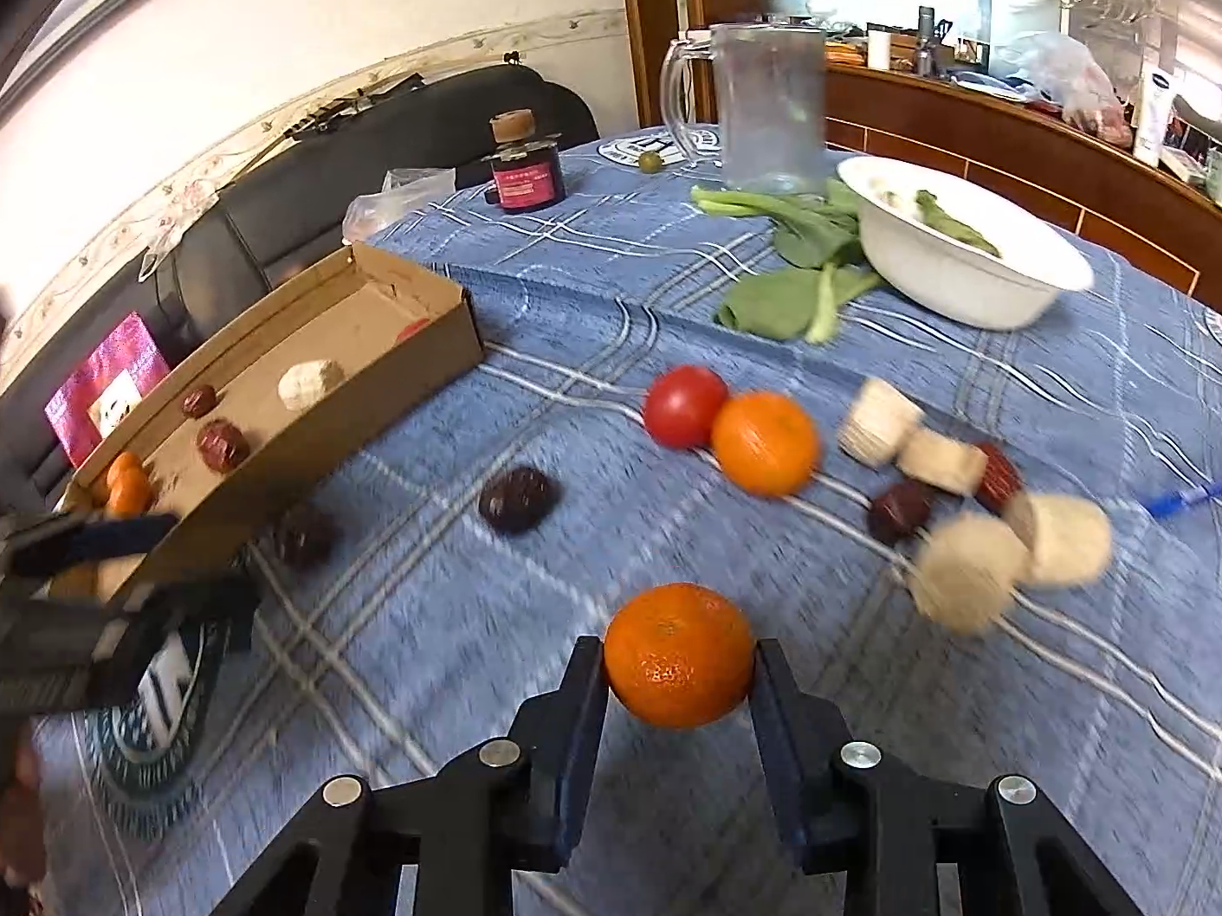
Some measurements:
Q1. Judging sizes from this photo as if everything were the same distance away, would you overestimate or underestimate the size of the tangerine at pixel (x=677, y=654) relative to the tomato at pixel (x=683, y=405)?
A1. Overestimate.

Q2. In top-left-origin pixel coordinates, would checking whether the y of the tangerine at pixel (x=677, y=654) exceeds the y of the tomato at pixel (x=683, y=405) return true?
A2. Yes.

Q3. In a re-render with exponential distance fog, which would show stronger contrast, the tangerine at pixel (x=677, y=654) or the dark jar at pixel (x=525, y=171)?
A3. The tangerine.

